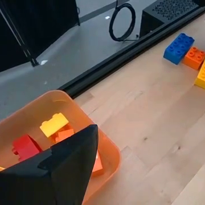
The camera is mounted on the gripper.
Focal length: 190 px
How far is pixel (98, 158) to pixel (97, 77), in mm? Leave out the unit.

139

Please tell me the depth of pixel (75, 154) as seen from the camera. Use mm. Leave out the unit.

82

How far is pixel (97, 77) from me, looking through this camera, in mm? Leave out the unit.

310

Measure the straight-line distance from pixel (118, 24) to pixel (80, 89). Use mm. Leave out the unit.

1417

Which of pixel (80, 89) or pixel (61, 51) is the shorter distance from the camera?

pixel (80, 89)

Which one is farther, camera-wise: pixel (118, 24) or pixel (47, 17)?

pixel (118, 24)

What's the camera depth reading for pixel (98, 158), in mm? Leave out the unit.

222

